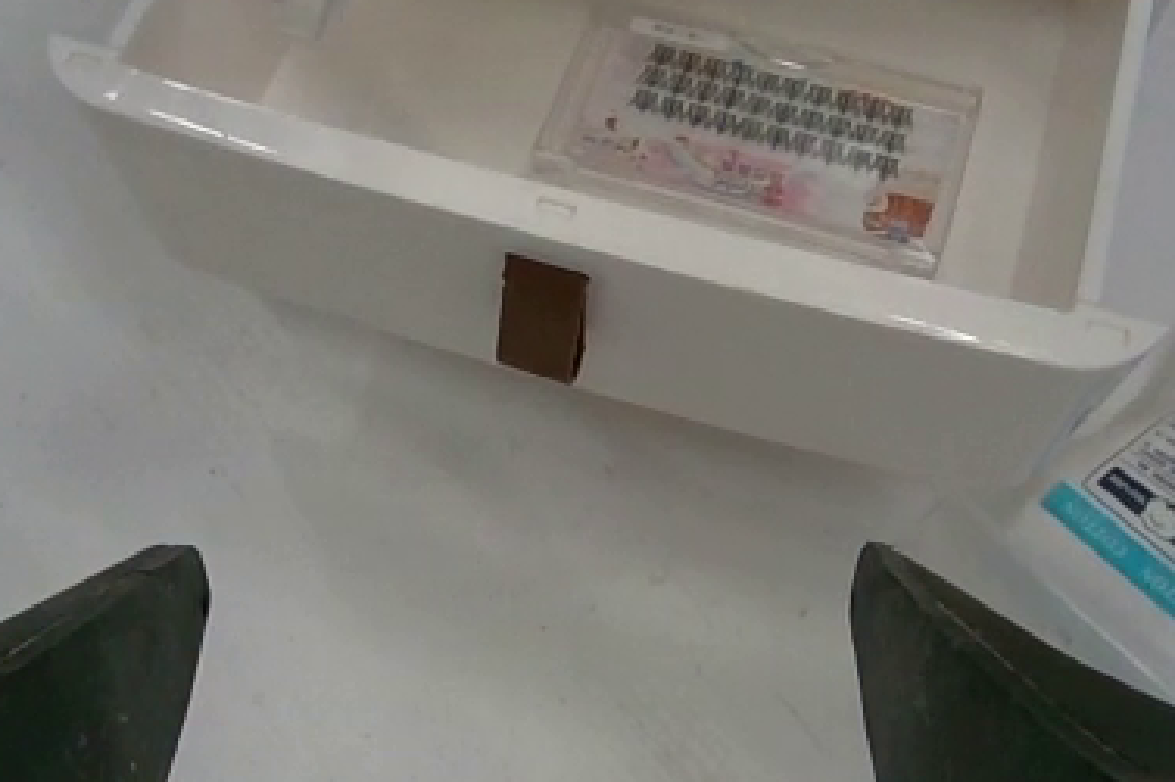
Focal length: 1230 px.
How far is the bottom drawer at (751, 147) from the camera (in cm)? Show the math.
True size: about 23.9 cm
Opposite edges: (108, 44), (1108, 204)
Apparent size = sqrt((1108 - 108)^2 + (204 - 44)^2) = 1013 px
Depth = focal length * true size / apparent size = 1230 * 23.9 / 1013 = 29.0 cm
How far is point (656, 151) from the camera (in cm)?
35.6
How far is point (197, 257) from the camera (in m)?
0.346
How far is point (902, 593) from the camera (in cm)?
13.0
